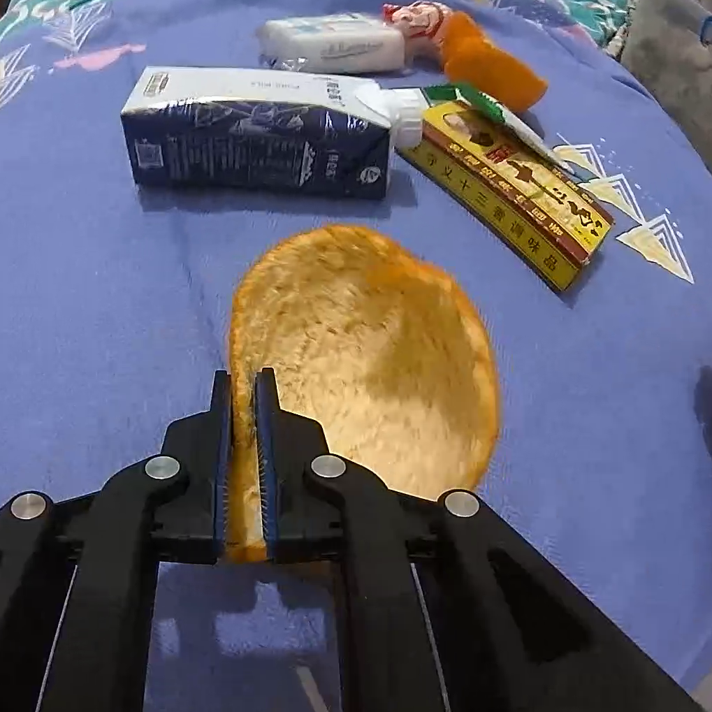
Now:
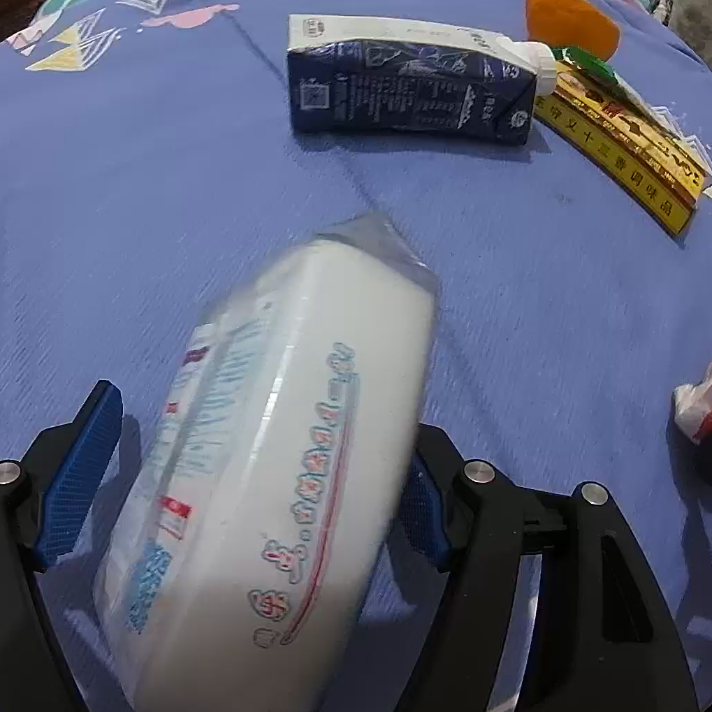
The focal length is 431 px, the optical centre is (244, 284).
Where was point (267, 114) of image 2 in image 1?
[124, 169]
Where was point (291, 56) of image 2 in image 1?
[124, 118]
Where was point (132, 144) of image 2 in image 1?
[7, 197]
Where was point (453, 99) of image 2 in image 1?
[289, 157]
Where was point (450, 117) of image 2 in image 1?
[289, 174]
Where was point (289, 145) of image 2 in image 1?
[130, 204]
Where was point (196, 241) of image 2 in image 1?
[32, 297]
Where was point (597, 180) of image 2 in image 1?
[468, 234]
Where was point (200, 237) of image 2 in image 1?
[36, 293]
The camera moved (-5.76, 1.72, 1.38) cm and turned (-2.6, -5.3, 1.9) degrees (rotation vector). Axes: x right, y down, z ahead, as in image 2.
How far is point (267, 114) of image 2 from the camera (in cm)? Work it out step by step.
In image 1: (124, 169)
Lens distortion: too large to triangulate
Depth by eye ≈ 20.8 cm
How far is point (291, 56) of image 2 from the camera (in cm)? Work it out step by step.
In image 1: (124, 118)
Lens distortion: too large to triangulate
Depth by eye ≈ 16.0 cm
